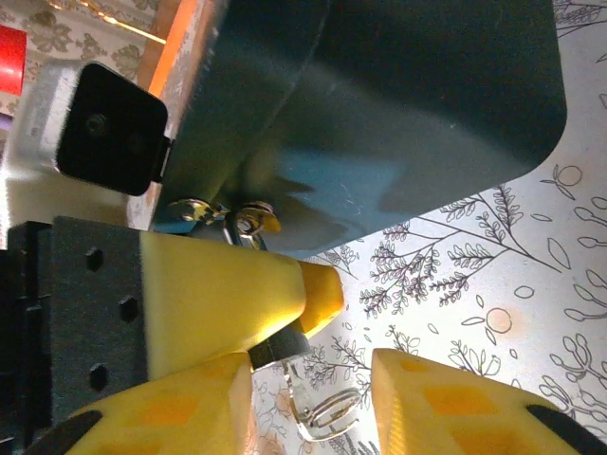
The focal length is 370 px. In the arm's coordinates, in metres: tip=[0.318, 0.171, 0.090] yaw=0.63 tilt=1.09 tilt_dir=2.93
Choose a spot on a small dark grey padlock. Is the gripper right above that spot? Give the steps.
Small dark grey padlock: at (280, 339)
Spot straight below the gripper: (473, 353)
Gap right in the picture ≈ -0.008 m
Gap up in the picture ≈ 0.007 m
Picture right, in the arm's axes = (cos(yaw), sin(yaw)) = (cos(0.63), sin(0.63)) = (0.808, 0.589)
Picture up, in the arm's axes = (-sin(yaw), cos(yaw)) = (-0.589, 0.808)
Move = gap right × picture right + gap up × picture up = -0.008 × (0.808, 0.589) + 0.007 × (-0.589, 0.808) = (-0.011, 0.001) m
Target = tip + move = (0.318, 0.171) + (-0.011, 0.001) = (0.307, 0.172) m
Length of the move = √((-0.011)² + 0.001²) = 0.011 m
Lined up (within 0.02 m)? 0.011 < 0.02, so yes
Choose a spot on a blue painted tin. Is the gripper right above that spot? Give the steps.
Blue painted tin: at (380, 103)
Spot straight below the gripper: (473, 353)
Gap right in the picture ≈ 0.039 m, after correcting for the viewing angle (in raw pixels, the point is left of the landing spot)
Gap up in the picture ≈ 0.050 m
Picture right, in the arm's axes = (cos(yaw), sin(yaw)) = (cos(0.63), sin(0.63)) = (0.808, 0.589)
Picture up, in the arm's axes = (-sin(yaw), cos(yaw)) = (-0.589, 0.808)
Move = gap right × picture right + gap up × picture up = 0.039 × (0.808, 0.589) + 0.050 × (-0.589, 0.808) = (0.002, 0.063) m
Target = tip + move = (0.318, 0.171) + (0.002, 0.063) = (0.320, 0.234) m
Length of the move = √(0.002² + 0.063²) = 0.063 m
Lined up (within 0.02 m)? 0.063 ≥ 0.02, so no
